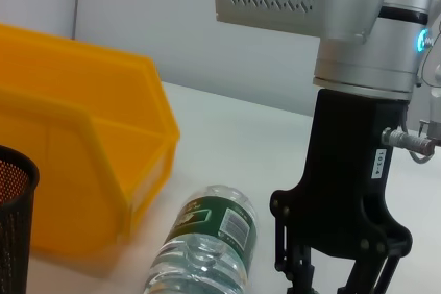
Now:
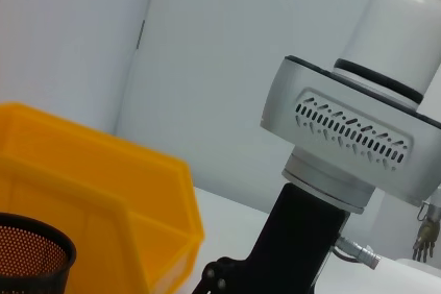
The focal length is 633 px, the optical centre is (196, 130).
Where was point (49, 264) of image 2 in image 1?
[12, 188]
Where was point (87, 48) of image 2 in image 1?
out of view
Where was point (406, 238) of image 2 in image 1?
hidden
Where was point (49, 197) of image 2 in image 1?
[2, 115]
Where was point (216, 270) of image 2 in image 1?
moved
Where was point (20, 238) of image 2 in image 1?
out of view
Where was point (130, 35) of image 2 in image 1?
out of view
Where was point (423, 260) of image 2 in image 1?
hidden
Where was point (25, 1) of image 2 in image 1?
out of view
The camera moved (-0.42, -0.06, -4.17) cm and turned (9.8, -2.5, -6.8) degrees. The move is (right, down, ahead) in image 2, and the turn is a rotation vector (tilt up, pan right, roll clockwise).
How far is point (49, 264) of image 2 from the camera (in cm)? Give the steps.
In image 1: (12, 188)
Lens distortion: small
Without the rotation = (12, 188) rotated by (-9.8, 2.5, 6.8) degrees = (25, 277)
Parallax in x = 25 - 49 = -24 px
Pixels from centre = 25 - 196 = -171 px
Depth = (focal length · move right - pixels from centre · move ahead) / parallax = (633 · (-0.42) - (-171) · (-4.17)) / (-24) = (-265.86 - 713.07) / (-24) = -978.93 / (-24) = 40.8 cm
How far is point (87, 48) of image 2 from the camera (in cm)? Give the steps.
In image 1: out of view, so can't triangulate
Estimated depth ≈ 75.8 cm
